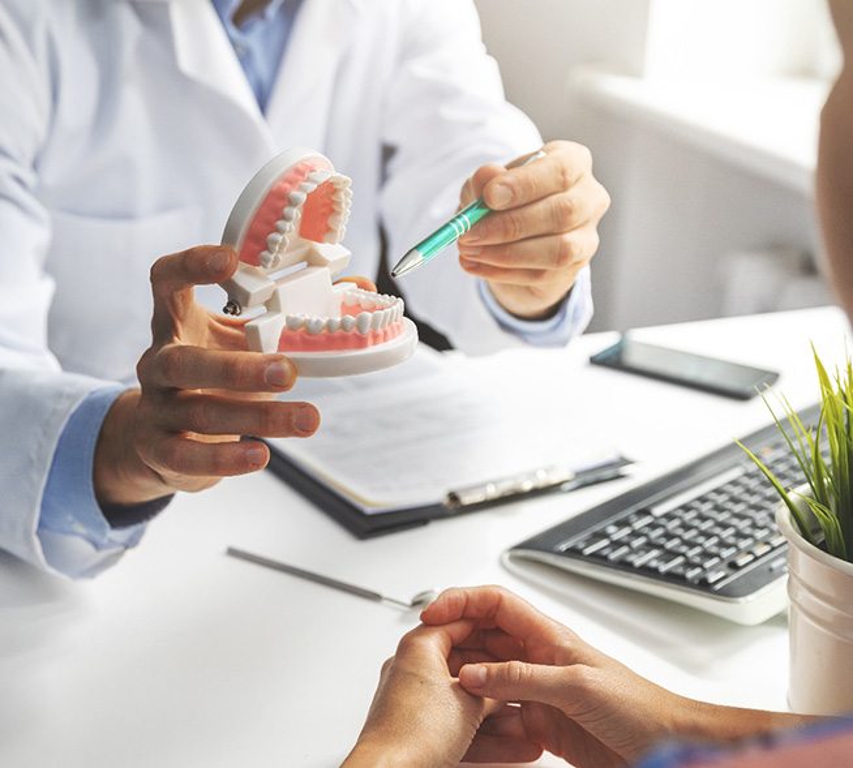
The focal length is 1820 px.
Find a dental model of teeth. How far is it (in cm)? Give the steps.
Position in the image: (305, 273)
Endpoints: (261, 168), (352, 372)
Apparent span = √((352 - 261)² + (372 - 168)²) = 223 px
Actual span ≈ 11.9 cm
Distance from the camera = focal length × actual span / apparent span = 1820 × 11.9 / 223 = 97.1 cm
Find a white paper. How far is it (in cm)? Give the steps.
Position in the image: (440, 430)
Endpoints: (273, 443), (609, 446)
Apparent span = √((609 - 273)² + (446 - 443)²) = 336 px
Actual span ≈ 25.2 cm
Distance from the camera = focal length × actual span / apparent span = 1820 × 25.2 / 336 = 136.5 cm
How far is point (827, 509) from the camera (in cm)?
99.7
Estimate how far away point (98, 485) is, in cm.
115.4
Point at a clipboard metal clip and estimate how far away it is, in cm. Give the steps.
Position in the image: (534, 483)
Endpoints: (444, 502), (631, 462)
Apparent span = √((631 - 444)² + (502 - 462)²) = 191 px
Actual span ≈ 13.4 cm
Distance from the camera = focal length × actual span / apparent span = 1820 × 13.4 / 191 = 127.7 cm
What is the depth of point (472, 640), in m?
1.048
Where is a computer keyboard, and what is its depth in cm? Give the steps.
Position in the image: (688, 533)
Endpoints: (508, 565), (802, 481)
Apparent span = √((802 - 508)² + (565 - 481)²) = 306 px
Actual span ≈ 19.6 cm
Distance from the camera = focal length × actual span / apparent span = 1820 × 19.6 / 306 = 116.6 cm
